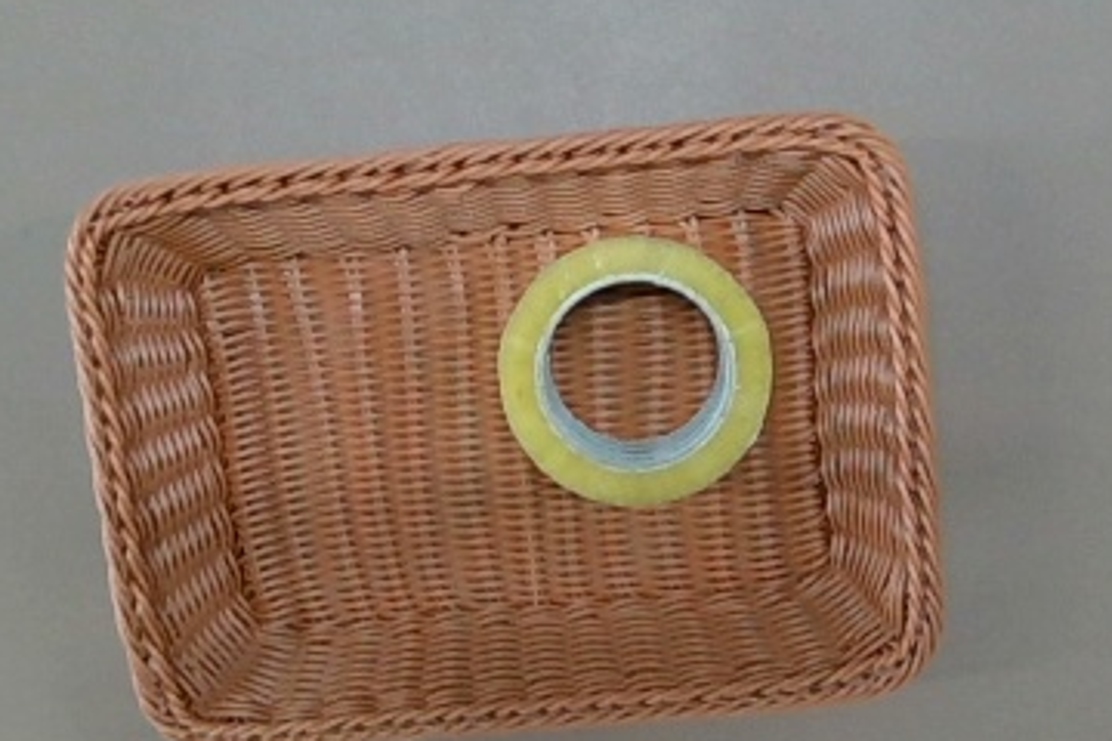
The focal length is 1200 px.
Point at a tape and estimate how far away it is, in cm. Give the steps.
Pixel: (616, 470)
Edge pixels: (498, 372), (770, 372)
Span in the image = 770 - 498 = 272 px
Physical span: about 11.1 cm
Distance from the camera = focal length * physical span / span in the image = 1200 * 11.1 / 272 = 49.0 cm
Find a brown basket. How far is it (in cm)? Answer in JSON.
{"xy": [350, 563], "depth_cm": 55.8}
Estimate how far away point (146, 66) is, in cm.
53.6
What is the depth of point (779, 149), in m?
0.476
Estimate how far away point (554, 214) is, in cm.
51.9
